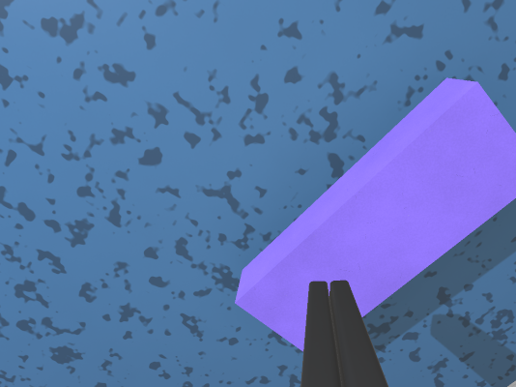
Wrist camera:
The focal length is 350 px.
[request] Homework: in the wrist camera image, how far above or below the gripper axis is the block?
[reply] 0.9 inches up.
[request] The block: how far in front of the fingers, along the direction the hand points?
[reply] 1.1 inches.
[request] How much reach is still needed along the approach axis to get level with pixel (90, 21)?
[reply] 2.2 inches.
[request] Relative to my gripper, is the block on the left or the right?
[reply] Right.
[request] Measure the sideways offset of pixel (90, 21) from the jaws.
[reply] 3.8 inches to the left.
